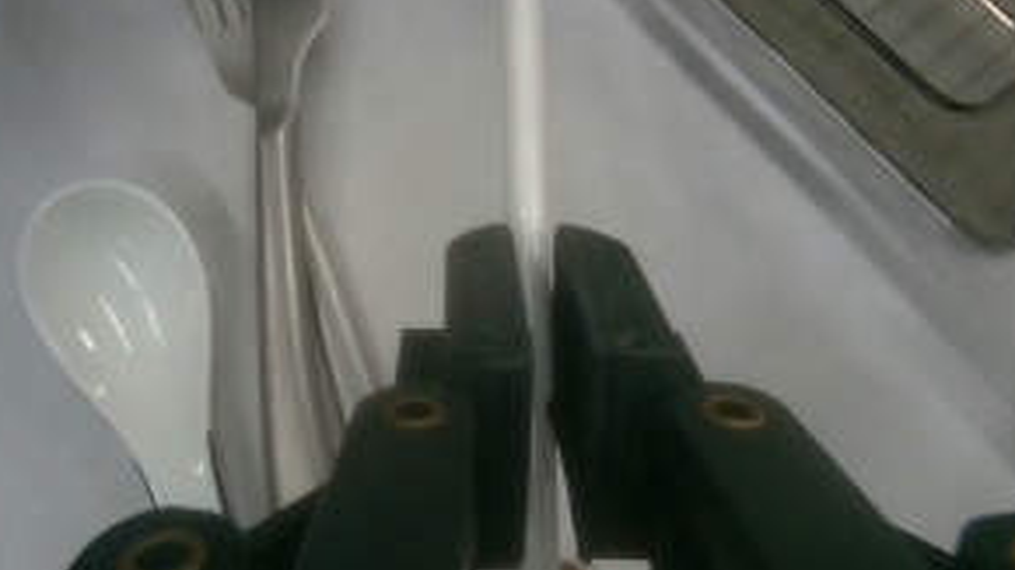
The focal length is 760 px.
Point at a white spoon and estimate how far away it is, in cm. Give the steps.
Position in the image: (106, 264)
Opposite edges: (53, 351), (207, 343)
Apparent size = √((207 - 53)² + (351 - 343)²) = 154 px
Physical size ≈ 3.7 cm
Depth = focal length · physical size / apparent size = 760 · 3.7 / 154 = 18.3 cm
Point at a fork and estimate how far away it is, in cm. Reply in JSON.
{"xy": [313, 400], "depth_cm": 18.4}
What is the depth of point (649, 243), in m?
0.198
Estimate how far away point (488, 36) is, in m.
0.217
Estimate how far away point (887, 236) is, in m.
0.197
